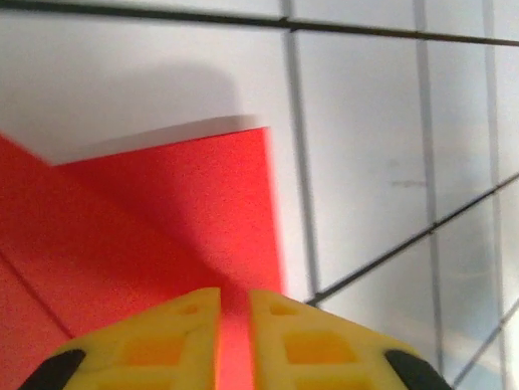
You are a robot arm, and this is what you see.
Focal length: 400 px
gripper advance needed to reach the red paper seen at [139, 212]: 13 mm
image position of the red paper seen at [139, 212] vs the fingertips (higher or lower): higher
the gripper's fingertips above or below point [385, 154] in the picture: below
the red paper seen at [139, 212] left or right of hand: left
